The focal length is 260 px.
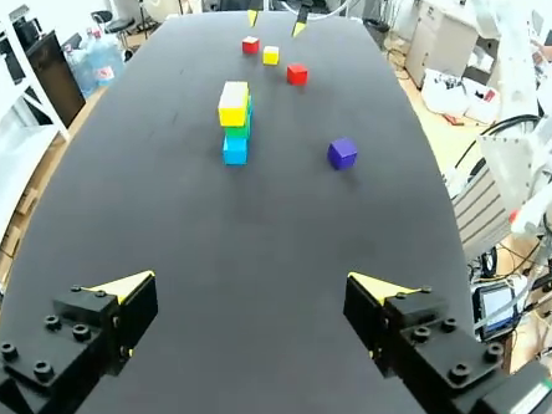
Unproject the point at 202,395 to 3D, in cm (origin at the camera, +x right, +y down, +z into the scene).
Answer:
(-7.1, 20.3, 21.6)

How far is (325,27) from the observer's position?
0.652 metres

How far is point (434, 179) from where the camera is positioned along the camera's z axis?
376 mm

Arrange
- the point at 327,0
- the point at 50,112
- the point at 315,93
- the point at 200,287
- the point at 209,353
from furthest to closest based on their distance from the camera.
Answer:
the point at 327,0 > the point at 50,112 > the point at 315,93 > the point at 200,287 > the point at 209,353

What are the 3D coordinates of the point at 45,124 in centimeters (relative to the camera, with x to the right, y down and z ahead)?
(-175.2, -58.5, 134.3)

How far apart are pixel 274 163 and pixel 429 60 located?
2022 mm

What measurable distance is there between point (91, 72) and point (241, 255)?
7.260 ft

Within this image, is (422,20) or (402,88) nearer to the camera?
(402,88)

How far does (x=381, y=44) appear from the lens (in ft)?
6.707

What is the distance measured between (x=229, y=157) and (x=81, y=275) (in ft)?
0.873

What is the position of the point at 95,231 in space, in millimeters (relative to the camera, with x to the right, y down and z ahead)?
(-249, 41, 301)

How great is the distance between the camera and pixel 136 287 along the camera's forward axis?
0.088 m

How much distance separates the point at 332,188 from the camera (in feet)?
1.173

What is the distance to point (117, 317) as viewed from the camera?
0.070 metres

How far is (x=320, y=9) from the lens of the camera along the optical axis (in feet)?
7.046

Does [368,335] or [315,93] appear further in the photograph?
[315,93]

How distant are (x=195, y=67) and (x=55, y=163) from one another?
1485 mm

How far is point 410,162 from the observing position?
0.391 metres

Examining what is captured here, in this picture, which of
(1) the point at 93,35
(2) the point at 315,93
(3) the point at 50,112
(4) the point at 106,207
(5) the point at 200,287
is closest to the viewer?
(5) the point at 200,287

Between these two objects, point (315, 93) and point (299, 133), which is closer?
point (299, 133)

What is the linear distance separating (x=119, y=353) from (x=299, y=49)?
0.671 meters

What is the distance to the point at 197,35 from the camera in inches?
23.80

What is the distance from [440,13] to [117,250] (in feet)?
7.326
